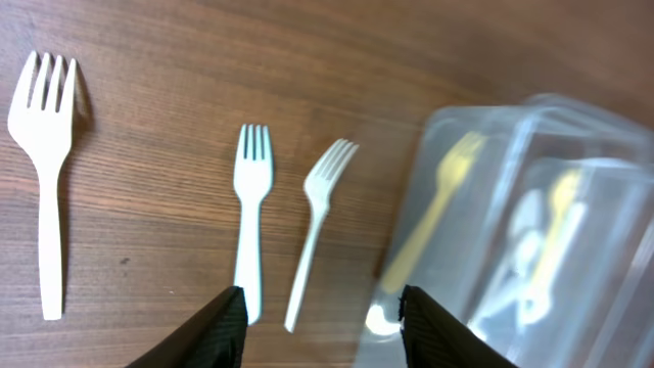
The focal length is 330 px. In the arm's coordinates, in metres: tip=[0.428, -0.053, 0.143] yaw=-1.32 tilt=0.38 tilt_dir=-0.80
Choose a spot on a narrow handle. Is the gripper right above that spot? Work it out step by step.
Narrow handle: at (317, 216)
Going straight down, the gripper lands at: (256, 177)
Error right in the image ≈ 0.047 m
Error up in the image ≈ -0.037 m
Image right, in the arm's axes = (cos(yaw), sin(yaw)) = (cos(-1.32), sin(-1.32)) = (0.248, -0.969)
Image up, in the arm's axes = (-sin(yaw), cos(yaw)) = (0.969, 0.248)
Move = error right × image right + error up × image up = 0.047 × (0.248, -0.969) + (-0.037) × (0.969, 0.248) = (-0.024, -0.055) m
Goal = tip + move = (0.428, -0.053) + (-0.024, -0.055) = (0.404, -0.108) m
Length of the move = √((-0.024)² + (-0.055)²) = 0.060 m
Lined up (within 0.02 m)? 0.060 ≥ 0.02, so no
